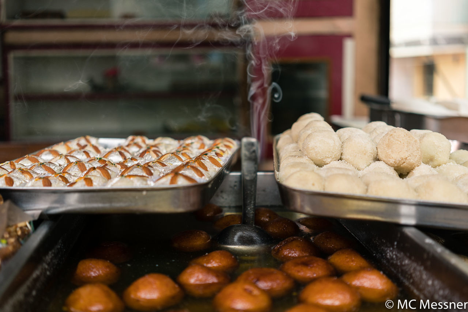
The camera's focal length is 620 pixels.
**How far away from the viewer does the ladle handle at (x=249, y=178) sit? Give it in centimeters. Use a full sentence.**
In camera coordinates, the ladle handle at (x=249, y=178) has a depth of 87.3 cm.

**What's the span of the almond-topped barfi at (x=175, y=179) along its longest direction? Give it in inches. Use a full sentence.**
The true length of the almond-topped barfi at (x=175, y=179), not its pixel size, is 1.9 in.

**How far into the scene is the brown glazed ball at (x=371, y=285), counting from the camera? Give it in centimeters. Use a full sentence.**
The brown glazed ball at (x=371, y=285) appears at a camera distance of 64.7 cm.

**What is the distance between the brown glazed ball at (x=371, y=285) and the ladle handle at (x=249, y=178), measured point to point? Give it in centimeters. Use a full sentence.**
Taking depth into account, the brown glazed ball at (x=371, y=285) and the ladle handle at (x=249, y=178) are 27.7 cm apart.

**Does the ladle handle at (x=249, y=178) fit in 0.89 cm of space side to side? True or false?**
false

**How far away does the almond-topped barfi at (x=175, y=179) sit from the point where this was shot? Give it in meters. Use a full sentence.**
In camera coordinates, the almond-topped barfi at (x=175, y=179) has a depth of 0.706 m.

